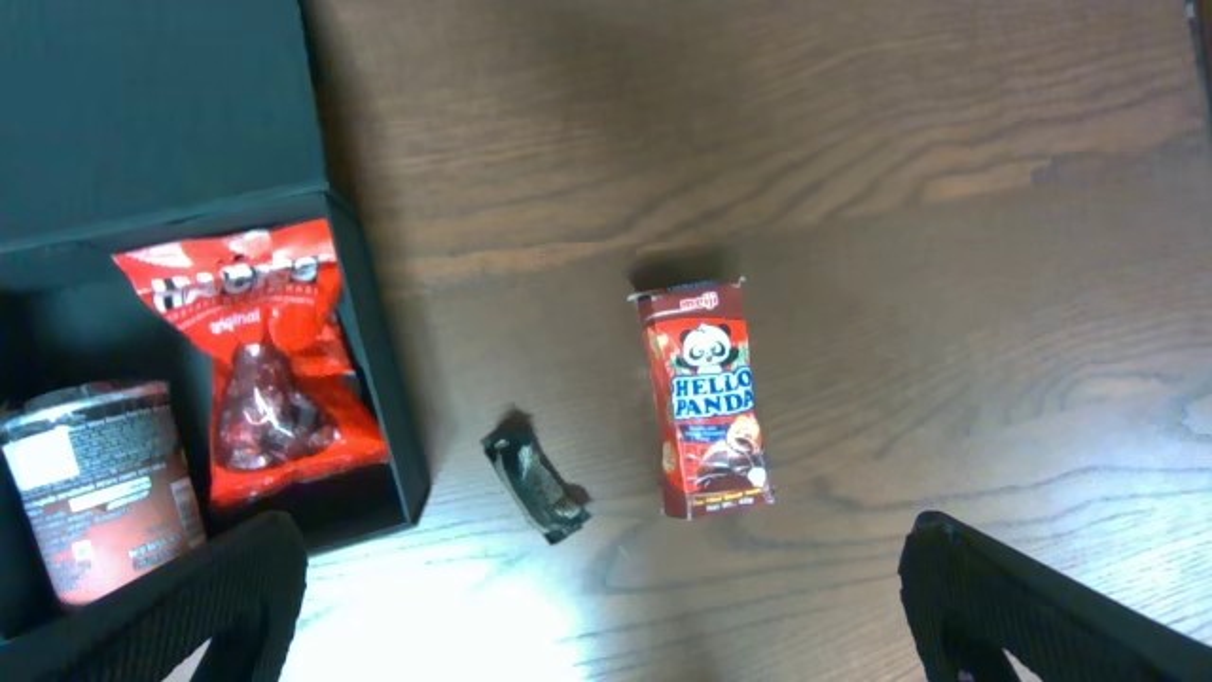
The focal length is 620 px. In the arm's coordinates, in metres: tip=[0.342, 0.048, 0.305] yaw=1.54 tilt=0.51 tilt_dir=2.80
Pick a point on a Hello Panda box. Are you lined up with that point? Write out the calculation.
Hello Panda box: pixel (692, 315)
Where the gripper would land: (521, 417)
Error right in the image: about 0.100 m
Error up in the image: about 0.065 m
Image right, in the arm's axes = (cos(yaw), sin(yaw)) = (cos(1.54), sin(1.54)) = (0.031, 1.000)
Image up, in the arm's axes = (-sin(yaw), cos(yaw)) = (-1.000, 0.031)
Move = error right * image right + error up * image up = 0.100 * (0.031, 1.000) + 0.065 * (-1.000, 0.031) = (-0.062, 0.102) m
Goal = tip + move = (0.342, 0.048) + (-0.062, 0.102) = (0.280, 0.150) m
Distance to move = sqrt((-0.062)^2 + 0.102^2) = 0.119 m
Lined up (within 0.02 m)? 0.119 >= 0.02, so no
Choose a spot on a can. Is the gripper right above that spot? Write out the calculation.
Can: pixel (95, 457)
Where the gripper would land: (521, 417)
Error right in the image: about -0.216 m
Error up in the image: about -0.016 m
Image right, in the arm's axes = (cos(yaw), sin(yaw)) = (cos(1.54), sin(1.54)) = (0.031, 1.000)
Image up, in the arm's axes = (-sin(yaw), cos(yaw)) = (-1.000, 0.031)
Move = error right * image right + error up * image up = -0.216 * (0.031, 1.000) + (-0.016) * (-1.000, 0.031) = (0.009, -0.216) m
Goal = tip + move = (0.342, 0.048) + (0.009, -0.216) = (0.351, -0.168) m
Distance to move = sqrt(0.009^2 + (-0.216)^2) = 0.216 m
Lined up (within 0.02 m)? 0.216 >= 0.02, so no
